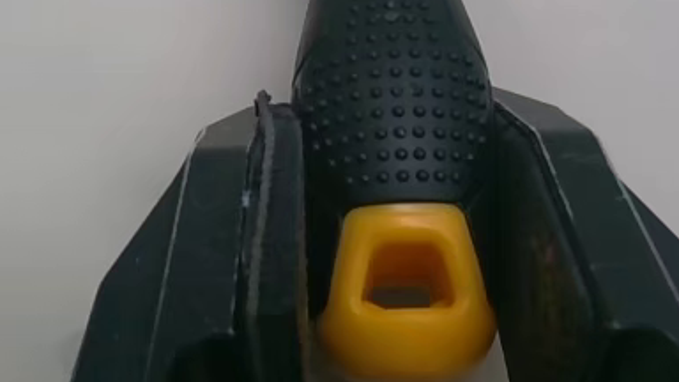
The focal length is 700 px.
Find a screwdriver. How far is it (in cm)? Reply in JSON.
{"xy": [393, 103], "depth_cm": 7.9}
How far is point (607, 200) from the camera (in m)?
0.064
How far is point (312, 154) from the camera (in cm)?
8.1
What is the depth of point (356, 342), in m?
0.073
